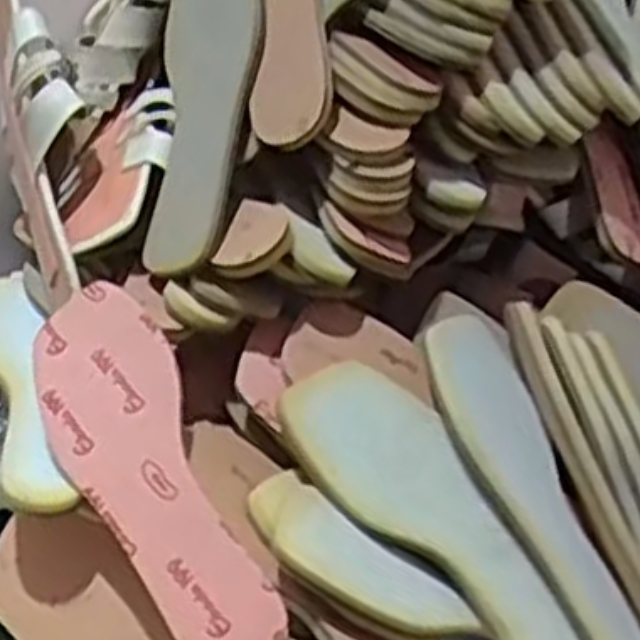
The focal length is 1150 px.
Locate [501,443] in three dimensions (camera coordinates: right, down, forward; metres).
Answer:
(0.103, 0.071, 0.668)

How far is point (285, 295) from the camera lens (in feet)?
2.213

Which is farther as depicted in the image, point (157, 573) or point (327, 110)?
point (327, 110)

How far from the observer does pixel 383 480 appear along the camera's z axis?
2.102ft

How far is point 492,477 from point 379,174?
0.185 metres

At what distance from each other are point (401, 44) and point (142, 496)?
302 millimetres

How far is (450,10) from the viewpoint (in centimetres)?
68.4

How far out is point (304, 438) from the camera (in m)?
0.645

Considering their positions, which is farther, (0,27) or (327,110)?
(0,27)

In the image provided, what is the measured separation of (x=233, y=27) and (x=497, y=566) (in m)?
0.355

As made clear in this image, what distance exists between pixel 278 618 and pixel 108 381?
163 mm

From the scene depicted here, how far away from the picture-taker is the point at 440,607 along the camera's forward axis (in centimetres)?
63.1

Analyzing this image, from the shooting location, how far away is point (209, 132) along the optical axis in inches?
27.03

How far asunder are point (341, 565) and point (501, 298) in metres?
0.251

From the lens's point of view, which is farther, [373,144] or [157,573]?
[373,144]

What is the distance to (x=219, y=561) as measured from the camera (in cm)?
59.5

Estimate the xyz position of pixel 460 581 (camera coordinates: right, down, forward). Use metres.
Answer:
(0.077, 0.145, 0.638)

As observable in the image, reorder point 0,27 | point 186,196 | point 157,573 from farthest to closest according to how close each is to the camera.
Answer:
point 0,27 > point 186,196 > point 157,573

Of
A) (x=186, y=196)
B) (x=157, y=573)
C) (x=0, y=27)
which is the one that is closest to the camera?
(x=157, y=573)

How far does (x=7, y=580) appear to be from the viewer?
657 millimetres

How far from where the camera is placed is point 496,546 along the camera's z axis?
0.642 meters

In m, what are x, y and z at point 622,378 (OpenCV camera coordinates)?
(0.176, 0.034, 0.690)

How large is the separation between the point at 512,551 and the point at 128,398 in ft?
0.751
